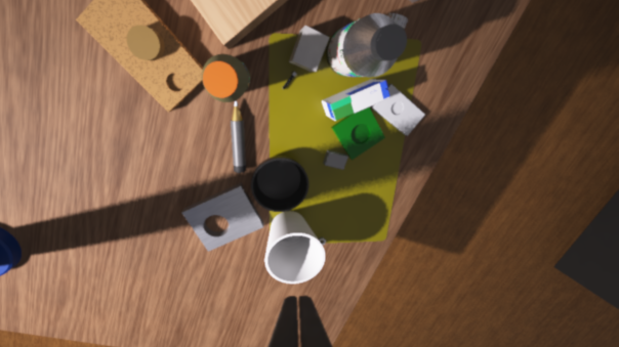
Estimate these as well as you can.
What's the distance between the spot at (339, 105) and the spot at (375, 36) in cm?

10.8

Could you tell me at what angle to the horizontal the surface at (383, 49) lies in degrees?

1

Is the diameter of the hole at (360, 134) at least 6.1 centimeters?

no

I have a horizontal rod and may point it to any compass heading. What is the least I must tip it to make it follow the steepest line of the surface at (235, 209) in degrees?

0

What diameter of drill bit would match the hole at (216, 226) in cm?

4.0

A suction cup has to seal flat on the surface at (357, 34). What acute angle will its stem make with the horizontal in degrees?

31

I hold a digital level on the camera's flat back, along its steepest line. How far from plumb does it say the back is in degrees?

69

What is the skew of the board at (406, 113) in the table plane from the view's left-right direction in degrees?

37

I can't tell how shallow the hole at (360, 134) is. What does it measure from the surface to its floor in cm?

0.6

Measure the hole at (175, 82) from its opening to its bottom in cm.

0.7

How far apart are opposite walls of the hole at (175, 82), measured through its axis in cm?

2.2

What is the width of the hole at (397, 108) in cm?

1.9

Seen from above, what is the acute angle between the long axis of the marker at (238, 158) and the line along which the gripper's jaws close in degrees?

87

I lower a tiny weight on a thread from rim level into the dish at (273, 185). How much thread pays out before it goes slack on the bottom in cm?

2.9

